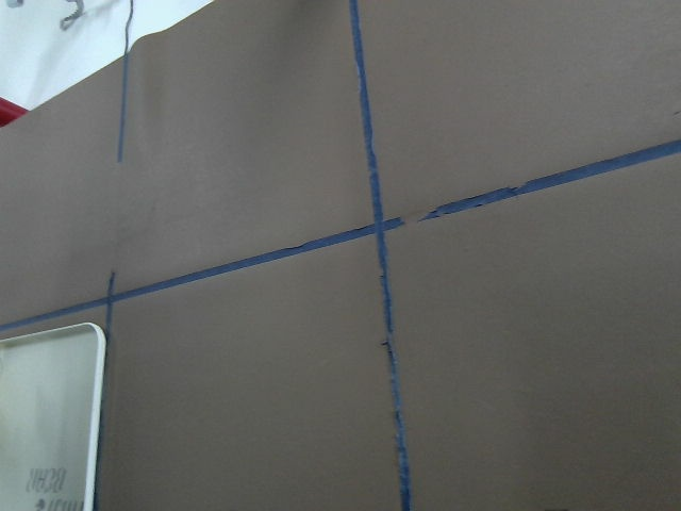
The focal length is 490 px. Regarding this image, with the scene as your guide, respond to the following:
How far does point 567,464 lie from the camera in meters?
0.356

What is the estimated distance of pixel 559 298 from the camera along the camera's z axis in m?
0.385

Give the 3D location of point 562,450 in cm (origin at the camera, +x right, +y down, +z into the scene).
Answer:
(16.2, 14.4, 36.0)

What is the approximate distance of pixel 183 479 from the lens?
528mm

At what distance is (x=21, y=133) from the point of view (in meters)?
0.897

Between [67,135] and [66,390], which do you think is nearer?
[66,390]

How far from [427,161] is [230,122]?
280 mm

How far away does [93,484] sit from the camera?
59.1 cm

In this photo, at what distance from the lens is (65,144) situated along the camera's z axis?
2.659 feet

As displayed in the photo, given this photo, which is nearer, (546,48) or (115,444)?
(546,48)

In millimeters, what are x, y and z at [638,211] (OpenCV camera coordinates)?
(224, -32, 371)

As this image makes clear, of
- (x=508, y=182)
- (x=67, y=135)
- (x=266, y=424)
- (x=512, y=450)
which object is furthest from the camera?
(x=67, y=135)

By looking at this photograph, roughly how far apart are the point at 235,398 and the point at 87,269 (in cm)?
33.4

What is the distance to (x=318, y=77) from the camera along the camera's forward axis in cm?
56.4

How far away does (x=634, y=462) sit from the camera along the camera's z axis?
337mm

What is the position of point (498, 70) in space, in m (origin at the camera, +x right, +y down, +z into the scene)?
(0.145, -0.169, 0.455)

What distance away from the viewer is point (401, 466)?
0.415m

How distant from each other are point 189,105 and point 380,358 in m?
0.443

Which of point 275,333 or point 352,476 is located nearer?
point 352,476

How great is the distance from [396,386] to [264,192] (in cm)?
26.8

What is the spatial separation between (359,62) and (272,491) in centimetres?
45.1

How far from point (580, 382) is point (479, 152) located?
21.1 centimetres

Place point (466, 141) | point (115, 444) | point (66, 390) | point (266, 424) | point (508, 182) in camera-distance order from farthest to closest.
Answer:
point (66, 390) > point (115, 444) > point (266, 424) > point (466, 141) > point (508, 182)
